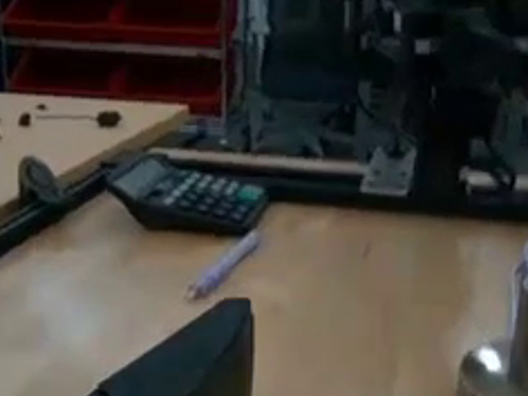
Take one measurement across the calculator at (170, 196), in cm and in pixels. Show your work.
Physical span ≈ 15.4 cm
Edges: (108, 177), (255, 223)
Apparent span = sqrt((255 - 108)^2 + (223 - 177)^2) = 154 px
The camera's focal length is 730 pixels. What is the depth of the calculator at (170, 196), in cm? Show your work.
Distance from the camera = focal length * physical span / apparent span = 730 * 15.4 / 154 = 73.0 cm
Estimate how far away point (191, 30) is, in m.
3.248
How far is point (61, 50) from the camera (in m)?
3.370
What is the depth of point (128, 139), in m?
0.989
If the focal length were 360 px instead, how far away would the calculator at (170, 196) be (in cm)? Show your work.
Distance from the camera = focal length * physical span / apparent span = 360 * 15.4 / 154 = 36.0 cm
